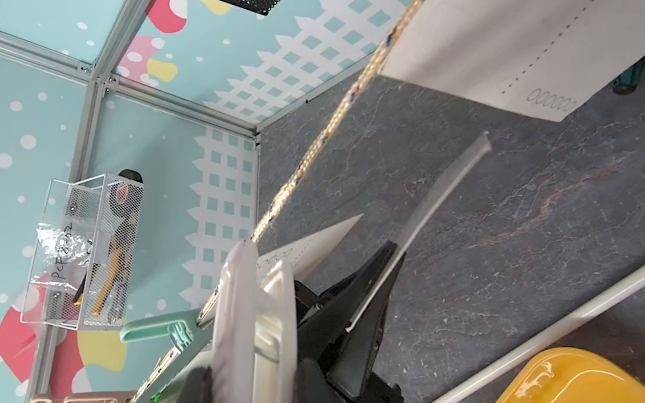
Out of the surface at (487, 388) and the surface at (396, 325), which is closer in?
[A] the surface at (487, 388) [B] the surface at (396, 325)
[A] the surface at (487, 388)
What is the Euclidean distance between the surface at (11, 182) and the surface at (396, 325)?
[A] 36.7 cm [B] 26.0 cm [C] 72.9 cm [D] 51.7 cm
[C] 72.9 cm
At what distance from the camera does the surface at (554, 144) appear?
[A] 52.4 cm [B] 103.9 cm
[A] 52.4 cm
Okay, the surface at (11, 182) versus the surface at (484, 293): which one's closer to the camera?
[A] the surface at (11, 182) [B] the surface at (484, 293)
[B] the surface at (484, 293)
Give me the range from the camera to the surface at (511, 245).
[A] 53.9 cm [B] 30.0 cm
[A] 53.9 cm
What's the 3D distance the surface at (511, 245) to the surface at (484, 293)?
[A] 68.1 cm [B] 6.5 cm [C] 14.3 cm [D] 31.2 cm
[B] 6.5 cm
